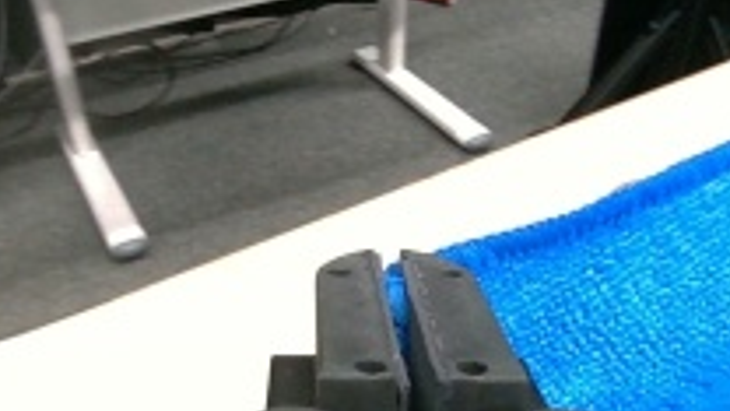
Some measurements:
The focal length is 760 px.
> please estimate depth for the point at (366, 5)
I'd say 2.206 m.
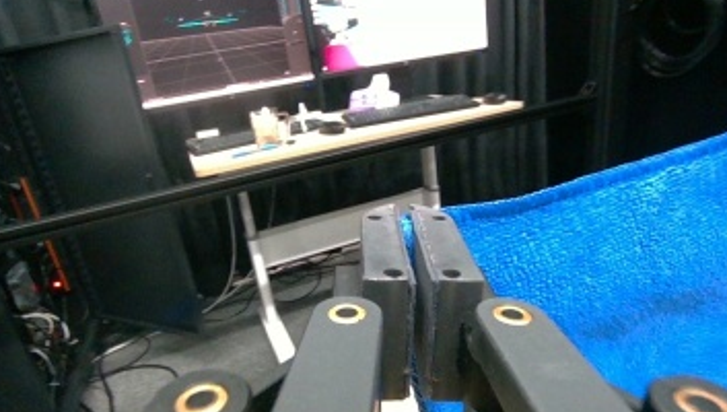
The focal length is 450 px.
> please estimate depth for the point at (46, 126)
I'd say 1.477 m.
